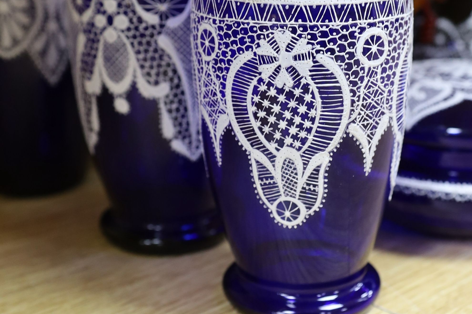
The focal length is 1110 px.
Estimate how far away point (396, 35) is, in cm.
51.9
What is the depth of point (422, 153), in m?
0.622
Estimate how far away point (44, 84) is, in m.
0.681
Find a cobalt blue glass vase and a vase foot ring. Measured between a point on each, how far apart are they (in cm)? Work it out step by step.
Cobalt blue glass vase: at (301, 106), depth ≈ 50.8 cm
Vase foot ring: at (302, 299), depth ≈ 55.3 cm
Offset in the image plane ≈ 9.6 cm
Depth offset = 55.3 - 50.8 = 4.5 cm
Distance = √(offset in the image plane² + depth offset²) = √(9.6² + 4.5²) = 10.6 cm
